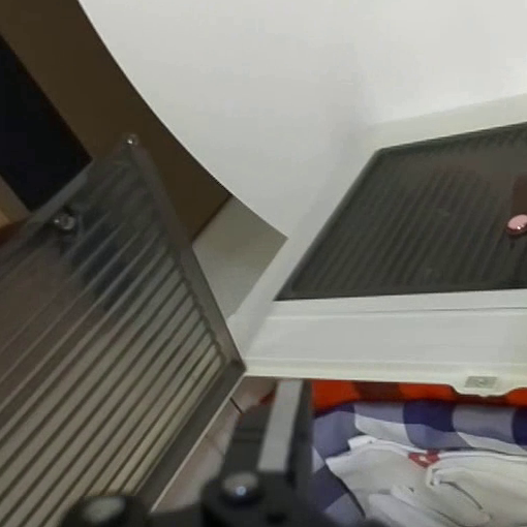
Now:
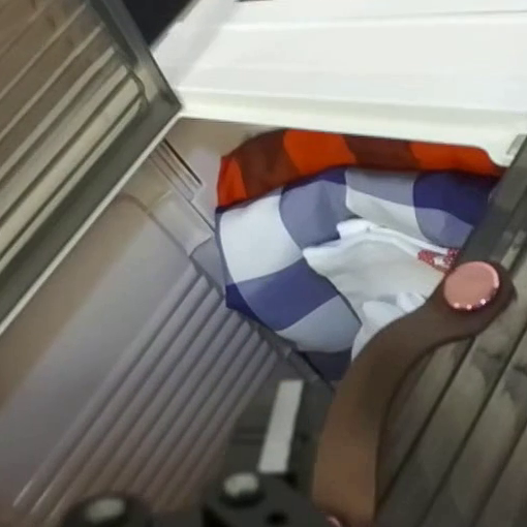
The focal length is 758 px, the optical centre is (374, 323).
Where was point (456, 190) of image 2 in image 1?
[430, 411]
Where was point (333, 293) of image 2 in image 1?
[345, 491]
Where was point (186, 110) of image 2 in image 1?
[248, 371]
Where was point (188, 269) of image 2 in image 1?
hidden
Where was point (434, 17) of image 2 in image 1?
[410, 312]
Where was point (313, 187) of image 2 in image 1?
[332, 416]
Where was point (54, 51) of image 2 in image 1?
[176, 344]
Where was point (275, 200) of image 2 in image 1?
hidden
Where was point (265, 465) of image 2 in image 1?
on the gripper
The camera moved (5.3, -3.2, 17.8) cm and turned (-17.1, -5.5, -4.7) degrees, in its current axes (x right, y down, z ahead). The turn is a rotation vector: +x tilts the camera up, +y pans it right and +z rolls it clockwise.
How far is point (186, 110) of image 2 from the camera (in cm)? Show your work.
Same point in image 1: (248, 371)
Lens distortion: small
With the camera's turn undone = (248, 371) rotated by (17.1, 5.5, 4.7) degrees = (326, 134)
Disparity in x = 326 - 186 = 140 px
Pixels from centre = 326 - 374 = -48 px
Depth = (focal length × move right - pixels from centre × move ahead) / disparity = (758 × 5.3 - (-48) × 17.8) / 140 = (4017.4 - (-854.4)) / 140 = 4871.8 / 140 = 34.8 cm
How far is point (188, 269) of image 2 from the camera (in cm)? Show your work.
Same point in image 1: hidden, so can't triangulate
Depth by eye ≈ 44.1 cm
